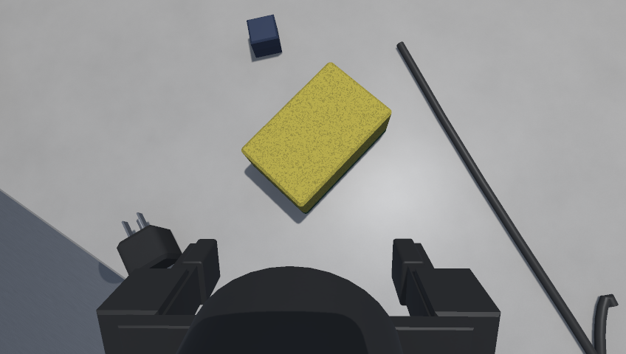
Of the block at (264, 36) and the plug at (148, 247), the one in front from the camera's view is the plug.
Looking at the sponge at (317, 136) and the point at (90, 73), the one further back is the point at (90, 73).
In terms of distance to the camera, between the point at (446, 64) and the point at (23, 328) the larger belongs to the point at (23, 328).
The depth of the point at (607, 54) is 31 centimeters.
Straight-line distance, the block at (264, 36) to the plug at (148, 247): 19 centimeters.
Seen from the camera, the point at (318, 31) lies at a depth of 34 centimeters.
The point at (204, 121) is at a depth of 33 centimeters.
